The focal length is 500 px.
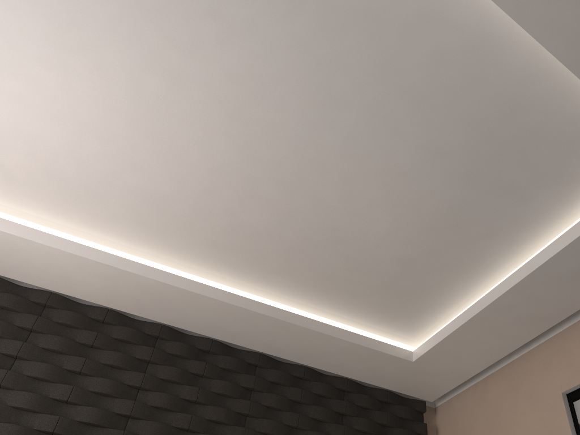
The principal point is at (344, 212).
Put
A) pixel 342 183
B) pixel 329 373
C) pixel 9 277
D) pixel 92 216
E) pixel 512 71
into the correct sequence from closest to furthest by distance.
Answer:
1. pixel 512 71
2. pixel 342 183
3. pixel 92 216
4. pixel 9 277
5. pixel 329 373

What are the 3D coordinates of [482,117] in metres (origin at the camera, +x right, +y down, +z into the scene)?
(0.70, -0.48, 2.52)

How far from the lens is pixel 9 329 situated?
332 cm

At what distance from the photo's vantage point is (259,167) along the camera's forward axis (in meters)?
2.85

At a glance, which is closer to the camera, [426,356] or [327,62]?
[327,62]

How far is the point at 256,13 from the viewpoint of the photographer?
2200 millimetres

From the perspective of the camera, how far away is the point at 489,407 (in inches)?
156

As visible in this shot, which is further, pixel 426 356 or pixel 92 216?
pixel 426 356

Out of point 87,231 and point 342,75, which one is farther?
point 87,231

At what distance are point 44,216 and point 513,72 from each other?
9.83 ft

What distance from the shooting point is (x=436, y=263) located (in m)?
3.38

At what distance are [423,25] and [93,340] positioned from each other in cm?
303

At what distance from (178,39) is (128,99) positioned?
1.58ft

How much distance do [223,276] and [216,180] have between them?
96 centimetres

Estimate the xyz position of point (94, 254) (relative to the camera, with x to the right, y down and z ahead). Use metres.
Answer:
(-1.66, 0.28, 3.31)

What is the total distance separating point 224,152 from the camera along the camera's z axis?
110 inches

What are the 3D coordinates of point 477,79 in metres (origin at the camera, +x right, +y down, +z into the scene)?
(0.63, -0.63, 2.37)

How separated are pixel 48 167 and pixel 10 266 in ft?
3.07

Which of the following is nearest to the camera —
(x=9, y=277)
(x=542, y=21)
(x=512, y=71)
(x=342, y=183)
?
(x=542, y=21)

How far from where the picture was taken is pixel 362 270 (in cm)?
349

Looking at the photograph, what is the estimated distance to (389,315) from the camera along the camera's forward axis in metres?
3.88

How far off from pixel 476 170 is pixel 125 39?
1.90 metres

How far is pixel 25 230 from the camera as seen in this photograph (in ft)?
10.5
